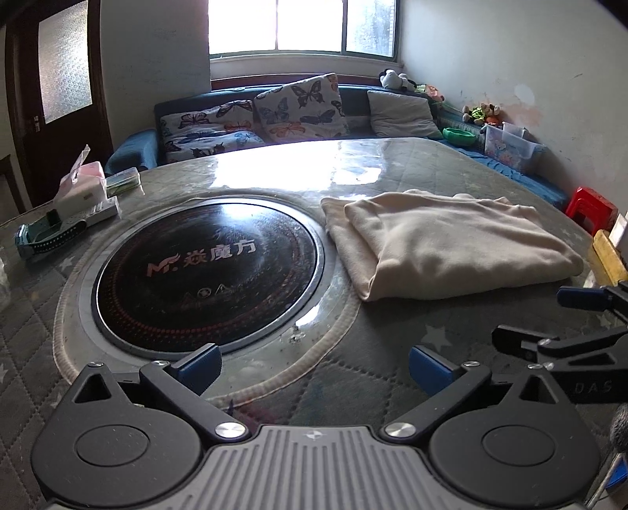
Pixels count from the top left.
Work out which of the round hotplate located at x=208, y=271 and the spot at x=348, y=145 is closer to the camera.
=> The round hotplate located at x=208, y=271 is the nearer one.
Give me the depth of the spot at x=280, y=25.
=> The spot at x=280, y=25 sits about 2.016 m away.
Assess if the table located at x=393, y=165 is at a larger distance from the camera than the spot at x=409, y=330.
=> yes
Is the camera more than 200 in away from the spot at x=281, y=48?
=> no
